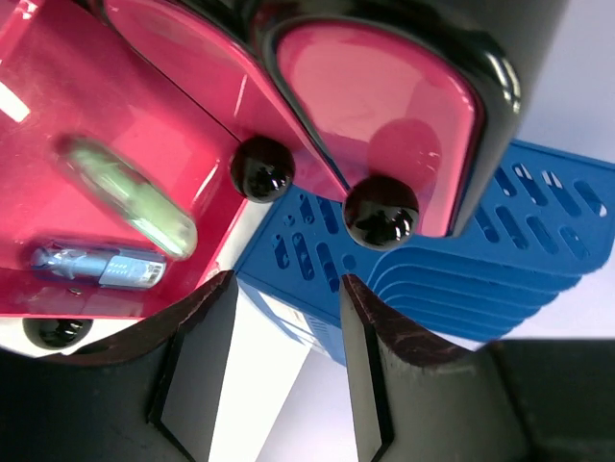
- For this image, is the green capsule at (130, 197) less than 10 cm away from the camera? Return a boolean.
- false
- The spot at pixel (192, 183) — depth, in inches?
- 10.3 in
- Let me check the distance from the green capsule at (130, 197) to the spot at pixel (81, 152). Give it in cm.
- 3.1 cm
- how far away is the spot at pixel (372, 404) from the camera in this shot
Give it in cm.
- 8.0 cm
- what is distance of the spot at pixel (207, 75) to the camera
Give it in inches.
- 4.9 in
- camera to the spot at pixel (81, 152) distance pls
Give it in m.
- 0.181 m
